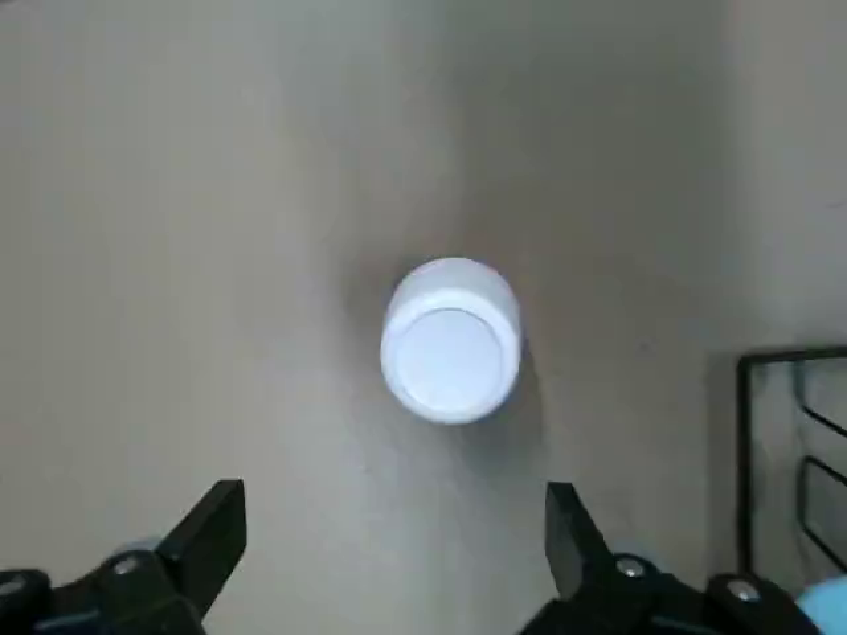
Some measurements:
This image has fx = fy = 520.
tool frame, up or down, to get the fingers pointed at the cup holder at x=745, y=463 Down.
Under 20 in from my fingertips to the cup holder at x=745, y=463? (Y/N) Y.
